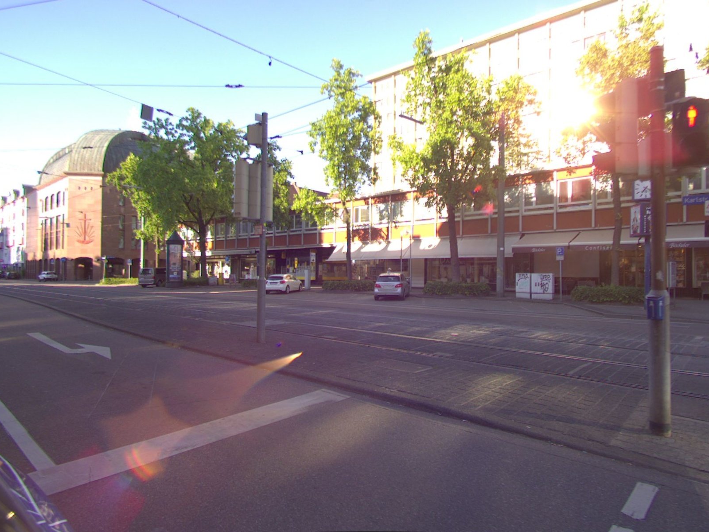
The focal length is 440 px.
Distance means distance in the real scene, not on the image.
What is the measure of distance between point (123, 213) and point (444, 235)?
59097mm

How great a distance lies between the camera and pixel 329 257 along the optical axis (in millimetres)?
47177

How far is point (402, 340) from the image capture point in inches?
382

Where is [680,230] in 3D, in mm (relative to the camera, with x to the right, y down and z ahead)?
(17484, -1860, 22978)

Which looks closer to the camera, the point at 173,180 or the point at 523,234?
the point at 523,234

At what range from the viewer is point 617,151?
12.4 ft

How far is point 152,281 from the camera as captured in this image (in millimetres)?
44402

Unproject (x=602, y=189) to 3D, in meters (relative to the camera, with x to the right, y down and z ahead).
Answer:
(14.82, -4.42, 25.78)

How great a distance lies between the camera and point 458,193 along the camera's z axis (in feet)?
80.7

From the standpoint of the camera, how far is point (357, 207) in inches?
1555

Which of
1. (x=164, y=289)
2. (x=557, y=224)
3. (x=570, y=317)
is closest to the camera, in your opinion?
(x=570, y=317)

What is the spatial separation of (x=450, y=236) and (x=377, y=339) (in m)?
19.4

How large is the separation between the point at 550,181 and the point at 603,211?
12.1 ft

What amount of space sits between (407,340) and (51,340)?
7958mm

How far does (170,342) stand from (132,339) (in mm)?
1622

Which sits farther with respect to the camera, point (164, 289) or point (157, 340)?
point (164, 289)

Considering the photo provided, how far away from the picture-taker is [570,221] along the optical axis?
26.9m

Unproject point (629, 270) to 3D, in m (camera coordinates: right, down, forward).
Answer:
(19.74, 0.29, 30.95)

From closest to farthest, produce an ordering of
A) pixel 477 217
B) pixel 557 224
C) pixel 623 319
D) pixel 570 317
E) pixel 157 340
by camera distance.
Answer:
1. pixel 157 340
2. pixel 623 319
3. pixel 570 317
4. pixel 557 224
5. pixel 477 217

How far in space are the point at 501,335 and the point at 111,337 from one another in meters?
9.13

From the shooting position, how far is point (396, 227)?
36.4 m

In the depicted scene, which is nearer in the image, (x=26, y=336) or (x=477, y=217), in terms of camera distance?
(x=26, y=336)

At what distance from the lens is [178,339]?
31.6 ft
